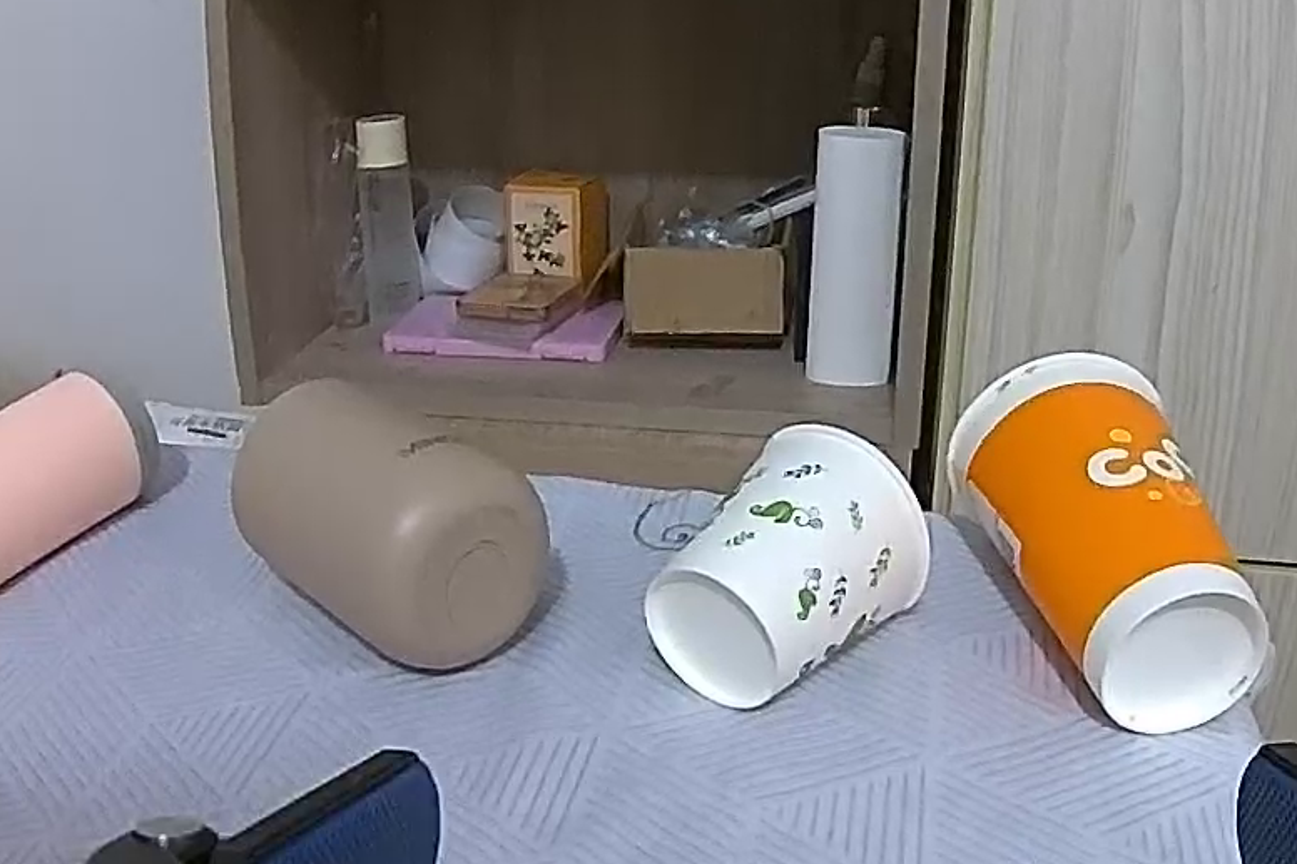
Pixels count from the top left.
With 12 o'clock as straight ahead, which is closer to the direction of the pink cup at x=15, y=482 for a viewer at the camera looking where it looks: 9 o'clock or 3 o'clock?
[A] 9 o'clock
[B] 3 o'clock
-> A
If the orange cup at x=1107, y=538 were shoved straight away from the taupe cup at x=391, y=527, which way would it slide in the camera's view, left or right?
[A] right
[B] left
-> A
If you number the objects in this photo along a horizontal line so that the orange cup at x=1107, y=538 gets a smaller number than the pink cup at x=15, y=482, do you start counting from the left or right?
[A] right
[B] left
-> A
